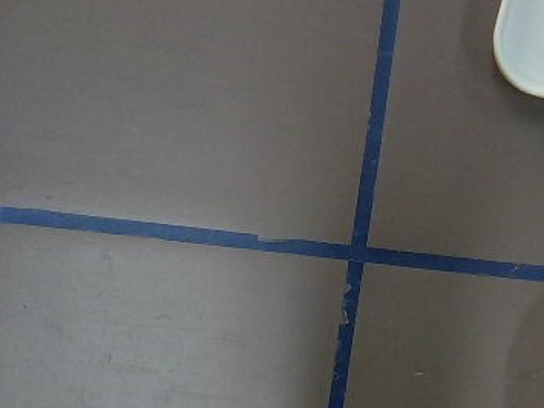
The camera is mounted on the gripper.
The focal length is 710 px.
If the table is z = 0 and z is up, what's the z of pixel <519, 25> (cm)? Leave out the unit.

0.0

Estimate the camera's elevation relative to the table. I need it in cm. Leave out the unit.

45.1

